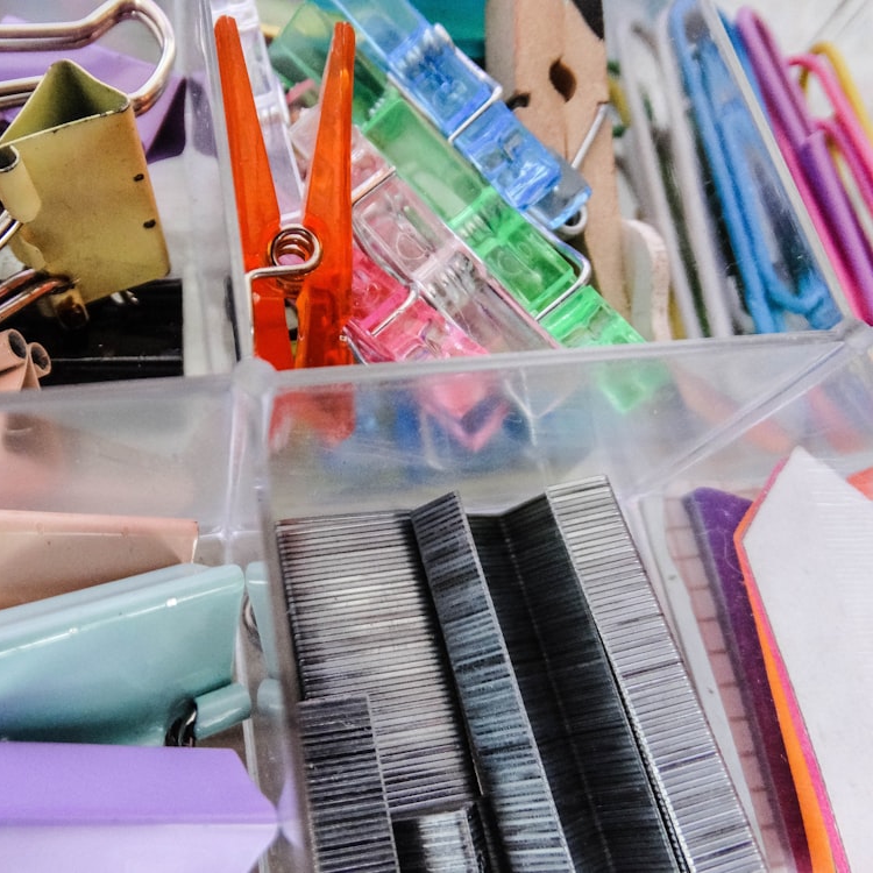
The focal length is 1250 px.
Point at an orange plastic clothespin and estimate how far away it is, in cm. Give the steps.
Pixel: (319, 211)
Edge pixels: (232, 19), (309, 364)
Apparent size = sqrt((309 - 232)**2 + (364 - 19)**2) = 353 px
Actual size ~ 3.4 cm
Depth = focal length * actual size / apparent size = 1250 * 3.4 / 353 = 12.0 cm
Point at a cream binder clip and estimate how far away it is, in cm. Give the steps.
Pixel: (78, 186)
Edge pixels: (41, 82), (115, 291)
Apparent size = sqrt((115 - 41)**2 + (291 - 82)**2) = 222 px
Actual size ~ 2.0 cm
Depth = focal length * actual size / apparent size = 1250 * 2.0 / 222 = 11.3 cm
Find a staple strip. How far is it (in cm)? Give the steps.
Pixel: (376, 647)
Edge pixels: (320, 519), (446, 806)
Apparent size = sqrt((446 - 320)**2 + (806 - 519)**2) = 313 px
Actual size ~ 2.7 cm
Depth = focal length * actual size / apparent size = 1250 * 2.7 / 313 = 10.8 cm
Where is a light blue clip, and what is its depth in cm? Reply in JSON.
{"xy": [101, 661], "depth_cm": 9.8}
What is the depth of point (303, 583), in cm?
11.0
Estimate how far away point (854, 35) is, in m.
0.153
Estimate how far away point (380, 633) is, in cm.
11.0
